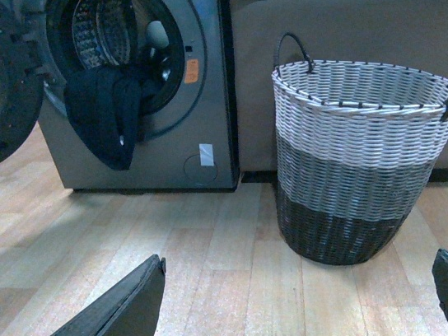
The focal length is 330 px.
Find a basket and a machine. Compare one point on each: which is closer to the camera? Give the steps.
Basket: pixel (365, 128), depth ≈ 62.8 cm
Machine: pixel (61, 30), depth ≈ 86.8 cm
Compare the depths: 62.8 < 86.8
Answer: basket
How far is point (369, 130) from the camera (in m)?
0.630
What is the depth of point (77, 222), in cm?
100.6
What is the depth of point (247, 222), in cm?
99.0
